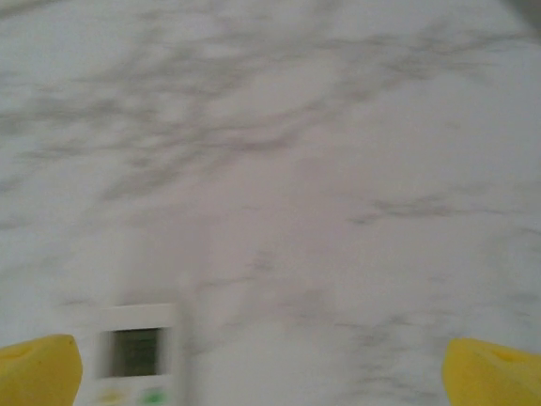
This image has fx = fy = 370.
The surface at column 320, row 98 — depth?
30.7 cm
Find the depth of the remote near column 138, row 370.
21.0 cm
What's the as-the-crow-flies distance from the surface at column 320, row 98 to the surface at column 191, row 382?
23.1 cm
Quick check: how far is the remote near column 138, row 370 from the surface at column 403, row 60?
30.9 cm
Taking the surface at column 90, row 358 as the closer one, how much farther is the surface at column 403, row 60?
9.5 cm
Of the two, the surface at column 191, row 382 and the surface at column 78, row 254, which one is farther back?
the surface at column 78, row 254
